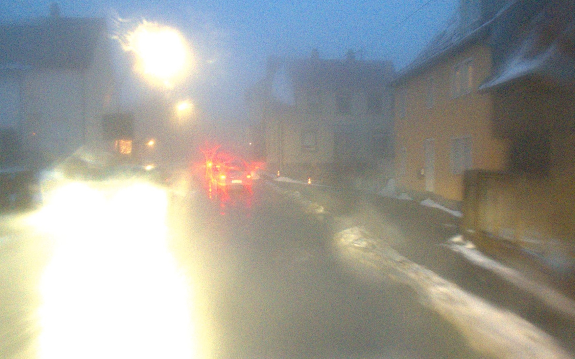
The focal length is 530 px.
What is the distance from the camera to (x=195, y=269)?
8.05 m

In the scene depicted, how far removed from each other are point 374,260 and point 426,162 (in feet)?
52.8

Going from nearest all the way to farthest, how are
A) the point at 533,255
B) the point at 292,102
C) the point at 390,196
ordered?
the point at 533,255, the point at 390,196, the point at 292,102

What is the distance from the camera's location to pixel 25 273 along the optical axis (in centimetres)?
769

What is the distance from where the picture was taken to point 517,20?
4.99 meters

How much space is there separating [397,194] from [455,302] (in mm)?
23118

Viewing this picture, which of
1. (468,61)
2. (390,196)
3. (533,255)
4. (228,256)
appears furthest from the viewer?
(390,196)

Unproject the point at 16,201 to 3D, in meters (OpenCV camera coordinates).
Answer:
(-7.64, 0.60, 15.19)

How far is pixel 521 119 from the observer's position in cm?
1530

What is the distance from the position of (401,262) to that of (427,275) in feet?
4.88

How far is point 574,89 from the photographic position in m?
5.72

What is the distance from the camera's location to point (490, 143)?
56.8ft

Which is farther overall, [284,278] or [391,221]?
[391,221]

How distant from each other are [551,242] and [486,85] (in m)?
10.8

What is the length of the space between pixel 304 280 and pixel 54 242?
227 inches

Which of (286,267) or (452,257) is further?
(452,257)

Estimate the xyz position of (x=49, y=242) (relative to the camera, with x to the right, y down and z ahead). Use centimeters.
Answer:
(-463, 116, 1048)

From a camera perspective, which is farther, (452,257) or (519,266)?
(452,257)

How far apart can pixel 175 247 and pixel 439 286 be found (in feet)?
17.1

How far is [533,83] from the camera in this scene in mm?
6063

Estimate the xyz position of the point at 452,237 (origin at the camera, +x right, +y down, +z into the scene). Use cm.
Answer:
(391, 131, 1250)

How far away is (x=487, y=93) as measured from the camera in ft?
56.6

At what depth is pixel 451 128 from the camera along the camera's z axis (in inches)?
826
